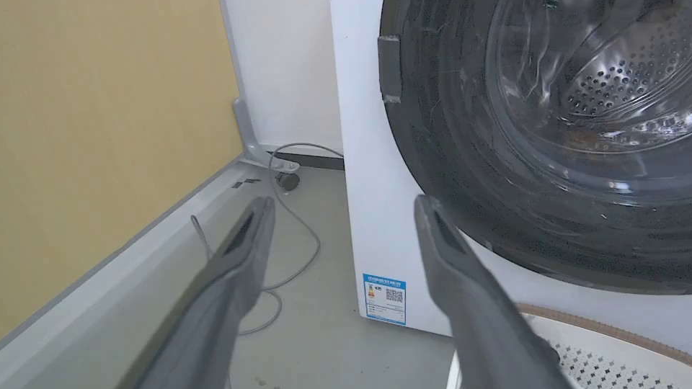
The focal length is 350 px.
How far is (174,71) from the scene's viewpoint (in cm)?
82.6

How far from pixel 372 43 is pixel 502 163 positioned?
190mm

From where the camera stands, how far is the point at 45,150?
1.985ft

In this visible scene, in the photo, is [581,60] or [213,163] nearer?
[581,60]

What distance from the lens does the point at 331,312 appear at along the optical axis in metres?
0.693

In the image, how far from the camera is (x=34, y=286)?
2.088 feet

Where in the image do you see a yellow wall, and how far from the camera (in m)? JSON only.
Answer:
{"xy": [38, 116], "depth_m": 0.581}

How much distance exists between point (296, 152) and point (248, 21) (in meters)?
0.408

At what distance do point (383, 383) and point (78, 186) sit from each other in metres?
0.666

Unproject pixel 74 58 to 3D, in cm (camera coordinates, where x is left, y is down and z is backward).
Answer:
(48.5, -24.3, -61.5)

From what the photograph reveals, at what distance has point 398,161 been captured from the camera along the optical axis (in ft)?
1.397

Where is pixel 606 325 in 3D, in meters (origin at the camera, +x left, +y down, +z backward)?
(-0.333, 0.169, -0.440)

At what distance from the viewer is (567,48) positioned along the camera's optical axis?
13.37 inches

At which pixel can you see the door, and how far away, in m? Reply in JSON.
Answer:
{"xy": [463, 173], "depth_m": 0.380}

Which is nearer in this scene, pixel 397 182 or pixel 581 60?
pixel 581 60

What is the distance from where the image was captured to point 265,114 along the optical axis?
110.8 centimetres

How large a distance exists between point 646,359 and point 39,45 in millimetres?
988

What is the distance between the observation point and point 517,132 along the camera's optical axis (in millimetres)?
389

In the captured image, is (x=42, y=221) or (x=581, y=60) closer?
(x=581, y=60)
